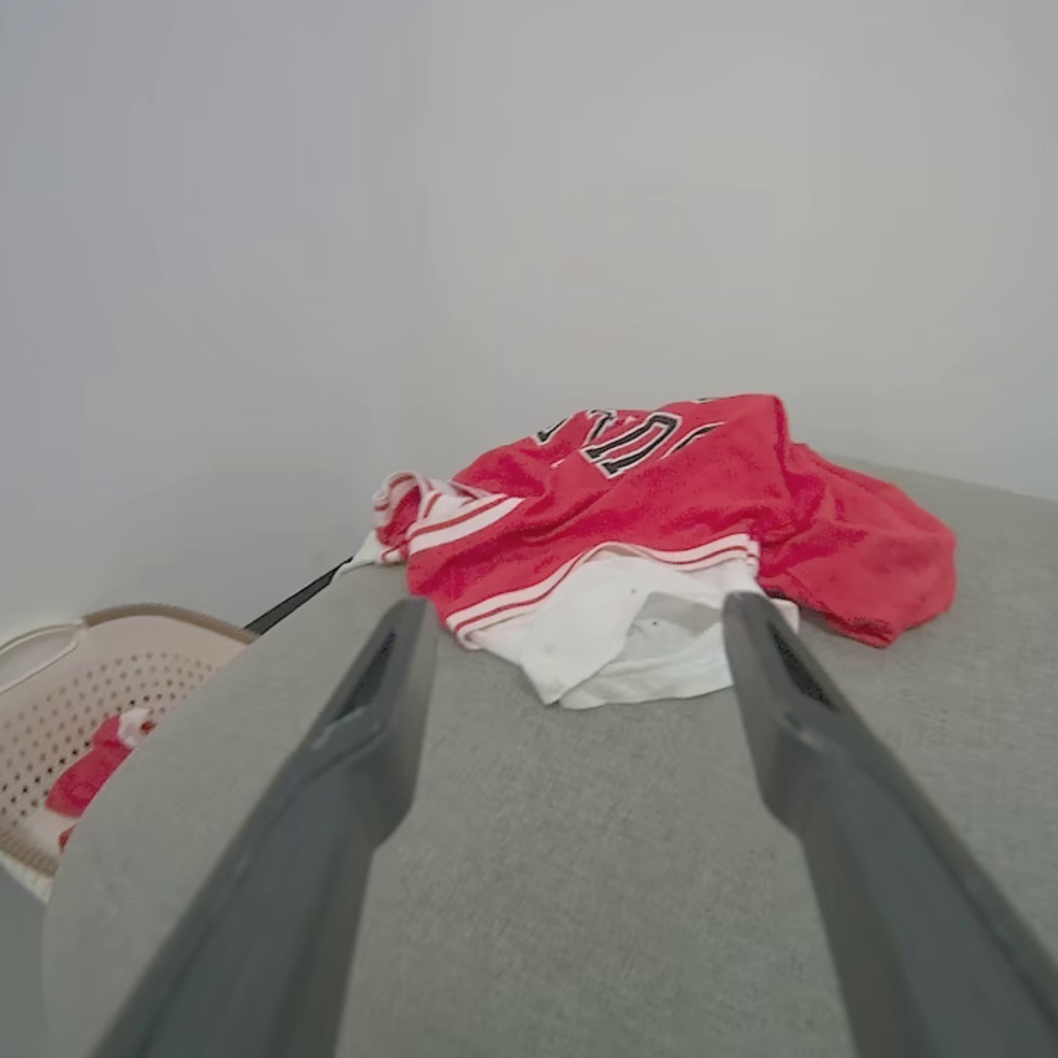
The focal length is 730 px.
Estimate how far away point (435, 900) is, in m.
0.245
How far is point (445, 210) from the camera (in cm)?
85.4
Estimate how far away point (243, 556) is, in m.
0.886
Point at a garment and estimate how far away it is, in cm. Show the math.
Pixel: (673, 531)
Edges: (408, 579), (939, 520)
Apparent size = sqrt((939 - 408)^2 + (579 - 520)^2) = 534 px
Real size: about 28.9 cm
Depth = focal length * real size / apparent size = 730 * 28.9 / 534 = 39.5 cm
